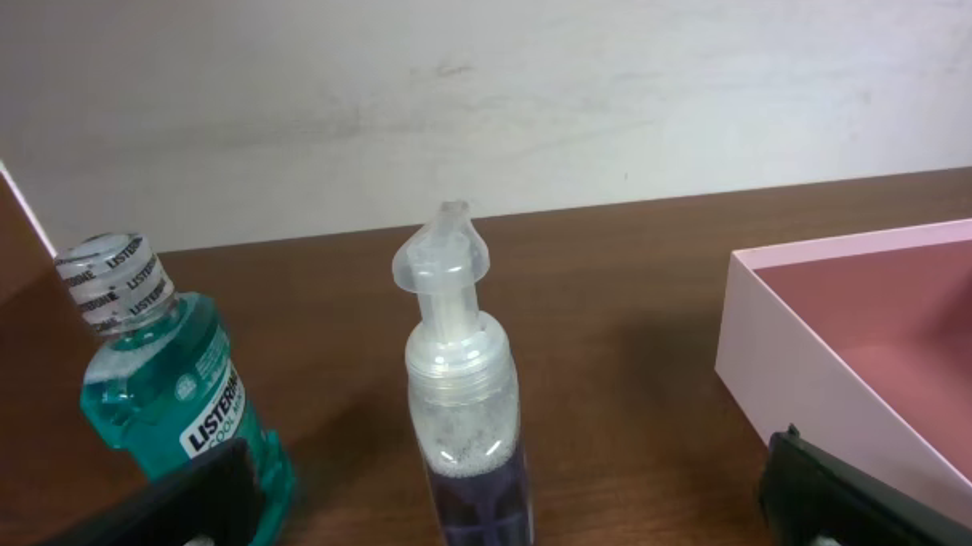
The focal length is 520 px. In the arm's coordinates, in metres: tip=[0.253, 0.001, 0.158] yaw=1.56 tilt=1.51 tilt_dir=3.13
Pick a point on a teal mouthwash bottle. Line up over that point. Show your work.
Teal mouthwash bottle: pixel (165, 404)
Going straight down, the gripper lands: below the picture
Error right in the picture ~ -0.147 m
Error up in the picture ~ 0.091 m
Picture right, in the arm's axes = (cos(yaw), sin(yaw)) = (cos(1.56), sin(1.56)) = (0.011, 1.000)
Picture up, in the arm's axes = (-sin(yaw), cos(yaw)) = (-1.000, 0.011)
Move = error right * picture right + error up * picture up = -0.147 * (0.011, 1.000) + 0.091 * (-1.000, 0.011) = (-0.093, -0.146) m
Target = tip + move = (0.253, 0.001) + (-0.093, -0.146) = (0.160, -0.145) m
Length of the move = sqrt((-0.093)**2 + (-0.146)**2) = 0.173 m
Lined up to begin with (within 0.02 m)? 0.173 >= 0.02, so no
